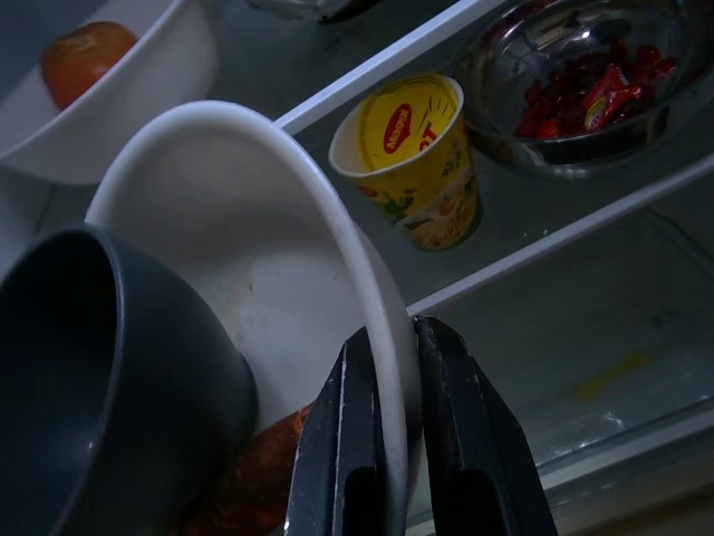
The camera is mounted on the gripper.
Estimate how far from the lens pixel (184,144) is.
[a] 0.16 m
[b] 0.11 m
Answer: b
Depth-wise, which is further back, pixel (513,114) or pixel (635,145)?
[a] pixel (513,114)
[b] pixel (635,145)
Answer: a
distance camera pixel (549,36)
[a] 0.19 m
[b] 0.33 m
[c] 0.57 m
Answer: b
What's the distance to pixel (424,26) from the camera position?
[a] 0.25 m
[b] 0.54 m
Answer: a
